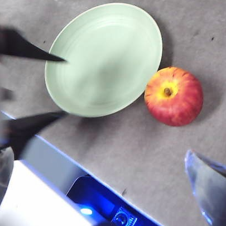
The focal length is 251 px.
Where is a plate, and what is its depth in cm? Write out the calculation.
Pixel: (105, 59)
Edge pixels: (68, 112), (136, 6)
Span in the image = √((136 - 68)² + (112 - 6)²) = 126 px
Physical span ≈ 20.0 cm
Distance = focal length · physical span / span in the image = 251 · 20.0 / 126 = 39.8 cm
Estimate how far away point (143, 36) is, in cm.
40.0
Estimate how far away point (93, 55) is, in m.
0.436
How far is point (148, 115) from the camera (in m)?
0.364
